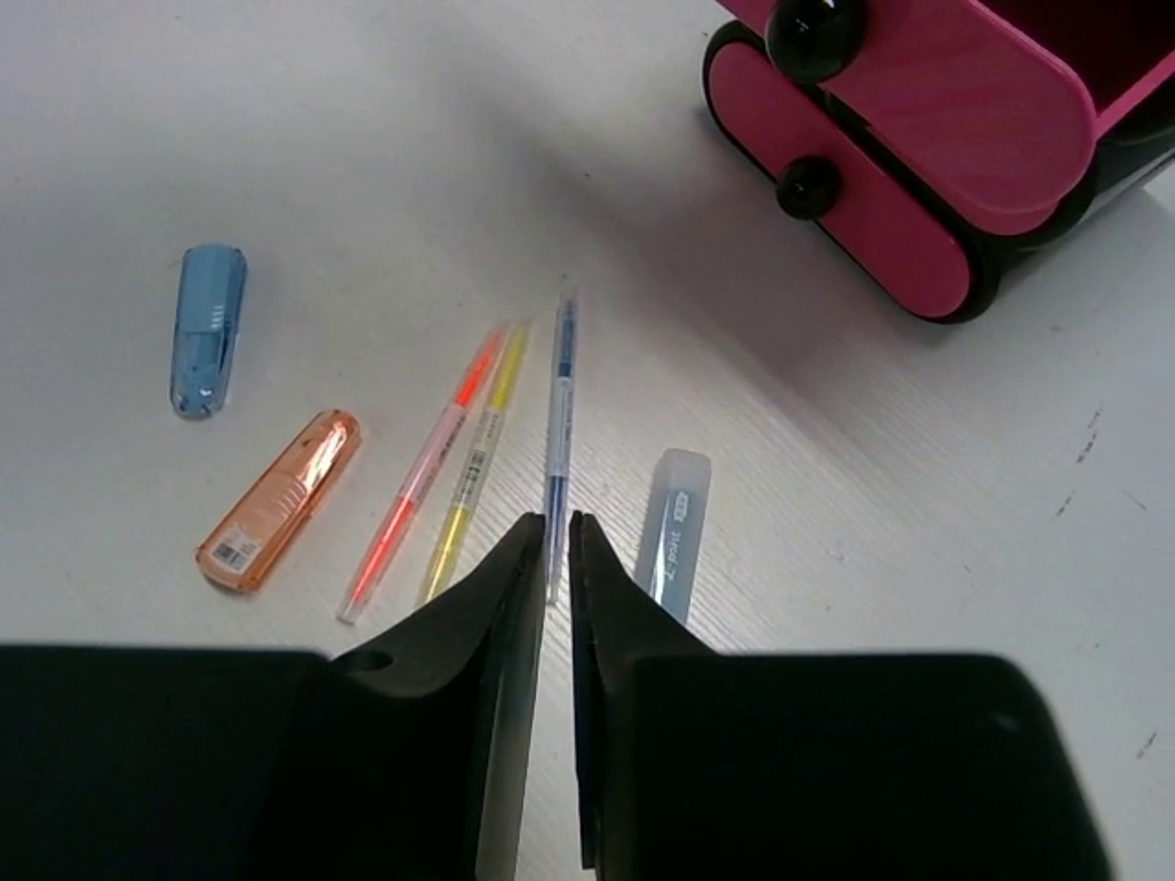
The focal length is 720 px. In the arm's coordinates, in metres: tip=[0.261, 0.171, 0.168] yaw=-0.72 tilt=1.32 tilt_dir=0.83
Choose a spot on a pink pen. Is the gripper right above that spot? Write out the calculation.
Pink pen: pixel (414, 487)
Spot straight below the gripper: (539, 652)
Gap right in the picture: about -0.055 m
Gap up in the picture: about 0.066 m
Picture right, in the arm's axes = (cos(yaw), sin(yaw)) = (cos(-0.72), sin(-0.72)) = (0.752, -0.659)
Picture up, in the arm's axes = (-sin(yaw), cos(yaw)) = (0.659, 0.752)
Move = gap right * picture right + gap up * picture up = -0.055 * (0.752, -0.659) + 0.066 * (0.659, 0.752) = (0.002, 0.086) m
Goal = tip + move = (0.261, 0.171) + (0.002, 0.086) = (0.263, 0.257) m
Distance to move = sqrt(0.002^2 + 0.086^2) = 0.086 m
Lined up (within 0.02 m)? 0.086 >= 0.02, so no
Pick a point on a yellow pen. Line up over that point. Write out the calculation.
Yellow pen: pixel (474, 472)
Spot straight below the gripper: (539, 652)
Gap right in the picture: about -0.030 m
Gap up in the picture: about 0.074 m
Picture right, in the arm's axes = (cos(yaw), sin(yaw)) = (cos(-0.72), sin(-0.72)) = (0.752, -0.659)
Picture up, in the arm's axes = (-sin(yaw), cos(yaw)) = (0.659, 0.752)
Move = gap right * picture right + gap up * picture up = -0.030 * (0.752, -0.659) + 0.074 * (0.659, 0.752) = (0.026, 0.075) m
Goal = tip + move = (0.261, 0.171) + (0.026, 0.075) = (0.287, 0.246) m
Distance to move = sqrt(0.026^2 + 0.075^2) = 0.079 m
Lined up to begin with (within 0.02 m)? 0.079 >= 0.02, so no
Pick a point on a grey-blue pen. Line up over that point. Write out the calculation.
Grey-blue pen: pixel (564, 322)
Spot straight below the gripper: (539, 652)
Gap right in the picture: about 0.007 m
Gap up in the picture: about 0.154 m
Picture right, in the arm's axes = (cos(yaw), sin(yaw)) = (cos(-0.72), sin(-0.72)) = (0.752, -0.659)
Picture up, in the arm's axes = (-sin(yaw), cos(yaw)) = (0.659, 0.752)
Move = gap right * picture right + gap up * picture up = 0.007 * (0.752, -0.659) + 0.154 * (0.659, 0.752) = (0.107, 0.111) m
Goal = tip + move = (0.261, 0.171) + (0.107, 0.111) = (0.368, 0.282) m
Distance to move = sqrt(0.107^2 + 0.111^2) = 0.154 m
Lined up to begin with (within 0.02 m)? 0.154 >= 0.02, so no
